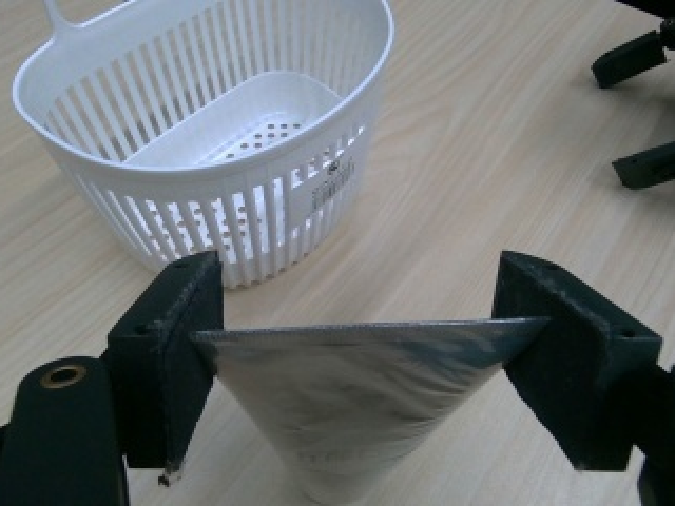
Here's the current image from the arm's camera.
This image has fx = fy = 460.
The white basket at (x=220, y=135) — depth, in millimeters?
Roughly 281 millimeters.

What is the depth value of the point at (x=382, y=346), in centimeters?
Roughly 6.9 centimeters from the viewpoint.

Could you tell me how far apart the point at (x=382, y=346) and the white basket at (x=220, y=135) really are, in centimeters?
About 24.3 centimeters apart.

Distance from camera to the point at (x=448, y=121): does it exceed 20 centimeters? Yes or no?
yes

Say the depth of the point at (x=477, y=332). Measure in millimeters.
Depth: 72 millimeters.

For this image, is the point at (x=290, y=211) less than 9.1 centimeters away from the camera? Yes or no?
no

